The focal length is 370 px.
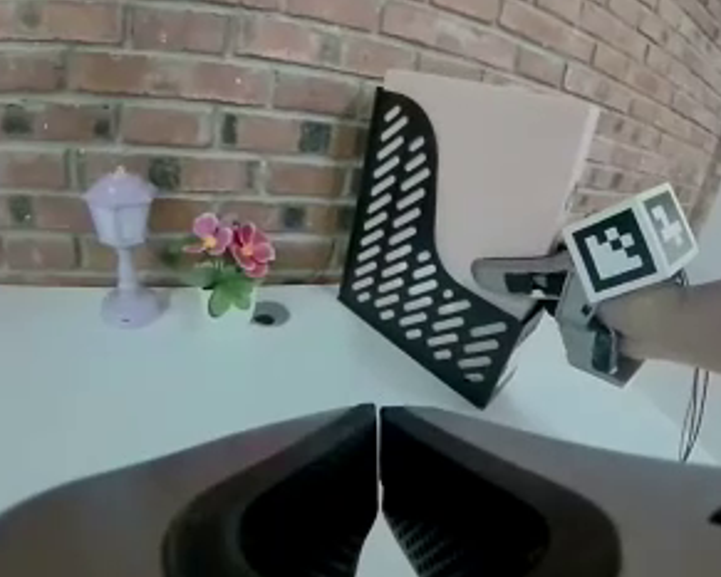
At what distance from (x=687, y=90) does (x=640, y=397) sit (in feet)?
2.62

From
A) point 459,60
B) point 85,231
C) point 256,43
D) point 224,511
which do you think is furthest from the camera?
point 459,60

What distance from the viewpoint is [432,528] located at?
86mm

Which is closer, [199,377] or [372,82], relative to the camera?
[199,377]

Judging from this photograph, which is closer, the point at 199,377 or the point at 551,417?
the point at 199,377

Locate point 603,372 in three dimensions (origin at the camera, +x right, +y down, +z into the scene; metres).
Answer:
(0.210, 0.079, 0.295)

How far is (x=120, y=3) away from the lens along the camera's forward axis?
0.30m

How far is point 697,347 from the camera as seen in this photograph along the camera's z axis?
22.7 cm

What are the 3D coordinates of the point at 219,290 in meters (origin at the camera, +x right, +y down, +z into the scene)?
(-0.148, 0.005, 0.382)

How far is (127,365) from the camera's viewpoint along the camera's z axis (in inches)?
14.94

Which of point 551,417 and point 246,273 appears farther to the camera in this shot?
point 551,417

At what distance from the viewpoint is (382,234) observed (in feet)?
1.54

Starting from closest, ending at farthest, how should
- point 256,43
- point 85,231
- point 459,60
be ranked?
point 256,43, point 85,231, point 459,60

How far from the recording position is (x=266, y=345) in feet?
1.49

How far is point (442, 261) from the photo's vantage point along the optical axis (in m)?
0.42

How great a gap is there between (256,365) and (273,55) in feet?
1.21

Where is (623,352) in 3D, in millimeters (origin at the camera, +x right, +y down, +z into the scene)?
(228, 63, 290)

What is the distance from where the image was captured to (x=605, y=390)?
0.49 m

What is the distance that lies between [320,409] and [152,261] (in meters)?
0.30

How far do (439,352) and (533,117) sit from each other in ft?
0.93

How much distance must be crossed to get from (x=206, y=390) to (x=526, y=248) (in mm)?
357

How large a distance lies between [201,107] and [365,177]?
22.3cm

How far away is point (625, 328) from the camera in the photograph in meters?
0.27
